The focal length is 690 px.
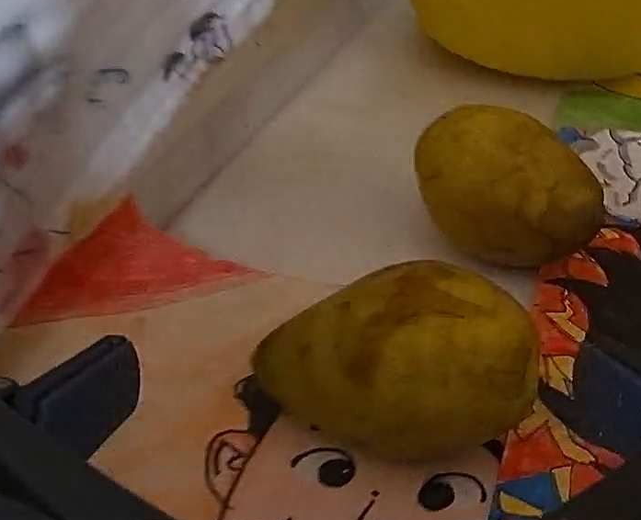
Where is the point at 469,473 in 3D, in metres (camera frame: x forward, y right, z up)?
(0.174, 0.039, -0.058)

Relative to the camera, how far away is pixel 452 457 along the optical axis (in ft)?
0.588

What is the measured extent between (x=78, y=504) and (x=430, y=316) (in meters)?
0.101

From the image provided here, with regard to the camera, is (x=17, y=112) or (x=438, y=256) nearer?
(x=17, y=112)

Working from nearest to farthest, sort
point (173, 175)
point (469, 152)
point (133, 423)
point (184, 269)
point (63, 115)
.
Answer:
point (63, 115) → point (133, 423) → point (469, 152) → point (184, 269) → point (173, 175)

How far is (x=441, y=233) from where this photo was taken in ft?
0.837

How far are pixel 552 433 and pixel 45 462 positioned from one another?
146mm

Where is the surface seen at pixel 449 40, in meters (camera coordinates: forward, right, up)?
(0.352, 0.070, 0.118)

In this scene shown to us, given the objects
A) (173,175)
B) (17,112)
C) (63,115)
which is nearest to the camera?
(17,112)

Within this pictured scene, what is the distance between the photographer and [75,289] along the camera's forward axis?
22.0 cm

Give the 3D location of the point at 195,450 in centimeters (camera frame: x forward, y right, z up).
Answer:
(18.5, -3.5, -5.4)

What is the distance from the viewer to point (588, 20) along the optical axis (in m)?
0.301

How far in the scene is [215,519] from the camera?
0.168 metres

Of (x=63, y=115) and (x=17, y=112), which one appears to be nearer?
(x=17, y=112)

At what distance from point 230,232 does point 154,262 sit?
0.113 feet

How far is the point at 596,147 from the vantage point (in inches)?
11.41

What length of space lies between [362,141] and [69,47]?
0.180 metres

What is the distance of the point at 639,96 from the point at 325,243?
21.1 cm

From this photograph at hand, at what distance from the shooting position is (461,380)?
15.1 centimetres

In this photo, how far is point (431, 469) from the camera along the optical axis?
0.579ft

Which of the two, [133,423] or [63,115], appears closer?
[63,115]

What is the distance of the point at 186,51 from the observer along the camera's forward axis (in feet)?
0.716
